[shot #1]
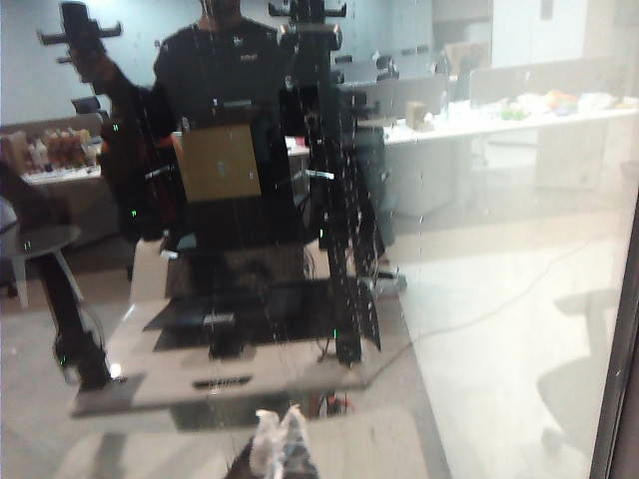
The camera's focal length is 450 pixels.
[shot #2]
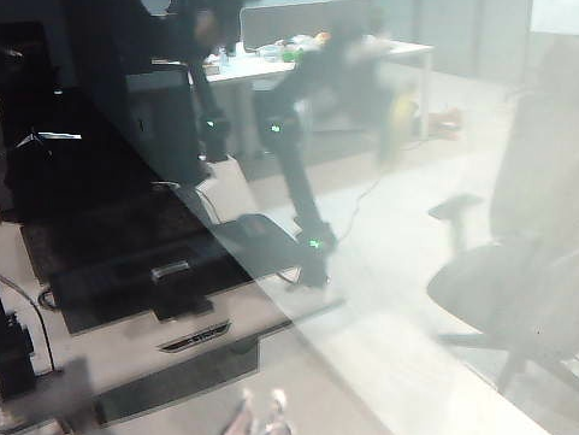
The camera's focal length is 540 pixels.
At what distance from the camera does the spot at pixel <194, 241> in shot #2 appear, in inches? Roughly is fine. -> 55
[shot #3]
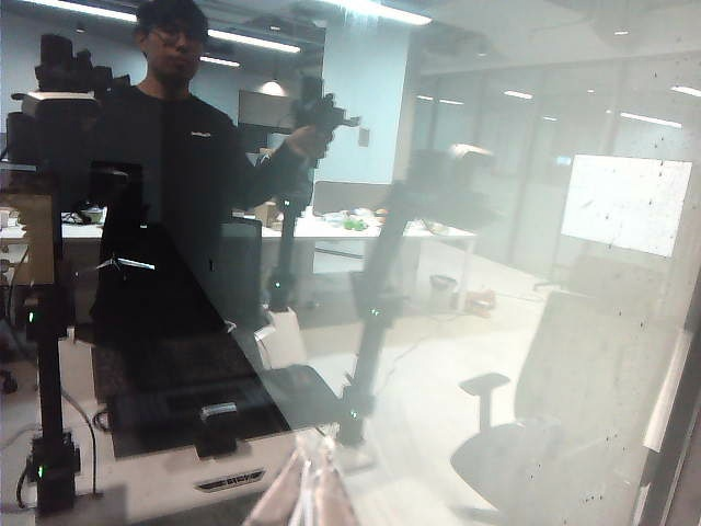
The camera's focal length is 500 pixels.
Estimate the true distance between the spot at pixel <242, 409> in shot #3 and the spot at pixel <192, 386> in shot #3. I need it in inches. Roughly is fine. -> 7
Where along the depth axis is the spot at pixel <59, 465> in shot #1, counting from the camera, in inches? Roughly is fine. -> 37
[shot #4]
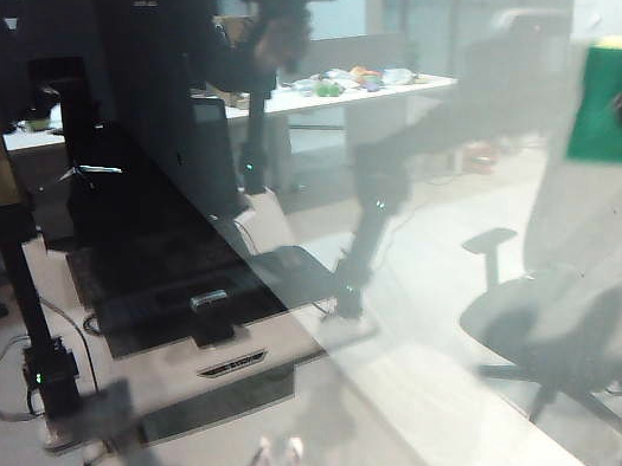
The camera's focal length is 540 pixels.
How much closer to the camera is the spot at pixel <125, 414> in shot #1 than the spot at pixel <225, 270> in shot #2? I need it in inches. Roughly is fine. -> 11
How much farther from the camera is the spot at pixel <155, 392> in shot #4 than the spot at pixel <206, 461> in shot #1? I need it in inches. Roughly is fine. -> 5
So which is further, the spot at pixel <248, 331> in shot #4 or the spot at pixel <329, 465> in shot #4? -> spot at pixel <248, 331> in shot #4
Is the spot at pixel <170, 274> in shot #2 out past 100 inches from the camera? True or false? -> false
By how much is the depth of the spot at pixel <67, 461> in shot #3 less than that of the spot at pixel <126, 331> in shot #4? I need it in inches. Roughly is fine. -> 13
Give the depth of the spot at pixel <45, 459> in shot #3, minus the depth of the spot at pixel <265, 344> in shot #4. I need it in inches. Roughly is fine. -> -12
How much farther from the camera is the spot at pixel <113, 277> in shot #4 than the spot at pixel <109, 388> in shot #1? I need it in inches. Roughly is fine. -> 11
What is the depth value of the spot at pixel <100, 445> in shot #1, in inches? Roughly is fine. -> 38
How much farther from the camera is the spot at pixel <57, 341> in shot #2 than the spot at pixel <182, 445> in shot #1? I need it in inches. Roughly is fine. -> 7
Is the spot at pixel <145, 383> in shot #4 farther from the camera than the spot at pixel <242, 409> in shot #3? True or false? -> false
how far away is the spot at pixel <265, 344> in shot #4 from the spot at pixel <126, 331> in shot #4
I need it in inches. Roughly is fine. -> 13
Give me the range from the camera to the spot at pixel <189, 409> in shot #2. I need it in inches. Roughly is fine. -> 39
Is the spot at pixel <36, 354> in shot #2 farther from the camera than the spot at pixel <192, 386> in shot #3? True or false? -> false
